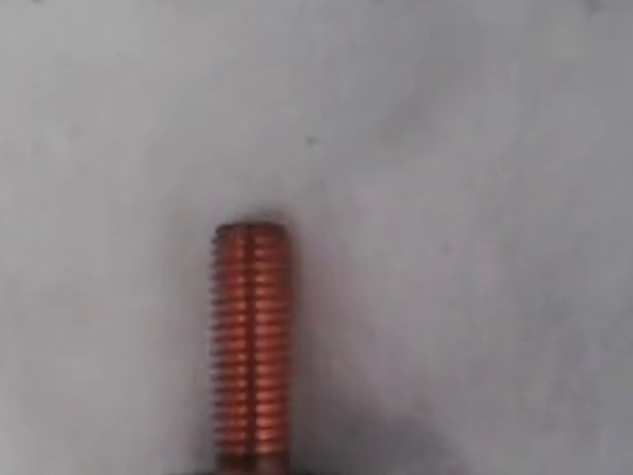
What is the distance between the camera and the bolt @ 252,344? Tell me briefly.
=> Roughly 10.7 centimeters.
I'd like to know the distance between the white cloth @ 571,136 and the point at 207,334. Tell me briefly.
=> Roughly 4.4 centimeters in a straight line.
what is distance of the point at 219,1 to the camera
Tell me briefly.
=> Maybe 11.2 centimeters.
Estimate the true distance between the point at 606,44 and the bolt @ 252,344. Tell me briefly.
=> Straight line: 4.6 centimeters.
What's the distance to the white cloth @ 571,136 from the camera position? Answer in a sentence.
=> It's about 10.4 centimeters away.
